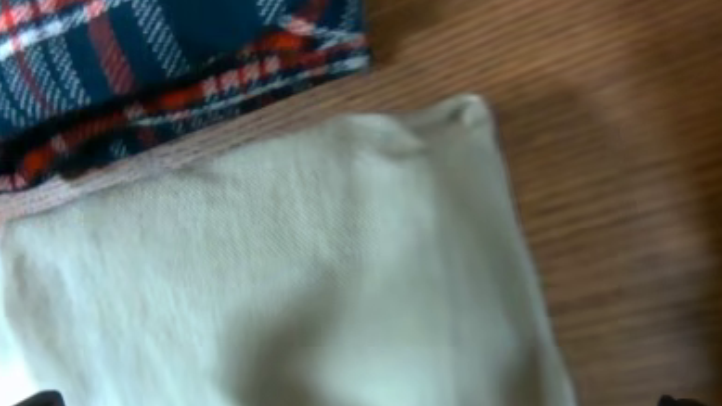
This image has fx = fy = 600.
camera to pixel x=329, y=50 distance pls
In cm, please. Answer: Around 15.9 centimeters.
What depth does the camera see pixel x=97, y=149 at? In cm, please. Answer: It's about 18.5 centimeters away.
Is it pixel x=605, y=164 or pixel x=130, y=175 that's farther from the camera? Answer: I think pixel x=130, y=175.
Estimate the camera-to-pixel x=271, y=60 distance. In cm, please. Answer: Somewhere near 15.7 centimeters.
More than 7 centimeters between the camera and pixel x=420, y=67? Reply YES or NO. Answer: YES
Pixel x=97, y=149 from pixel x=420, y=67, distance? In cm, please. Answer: Estimated: 10.1 centimeters.
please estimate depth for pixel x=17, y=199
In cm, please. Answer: Estimated at 20.8 centimeters.
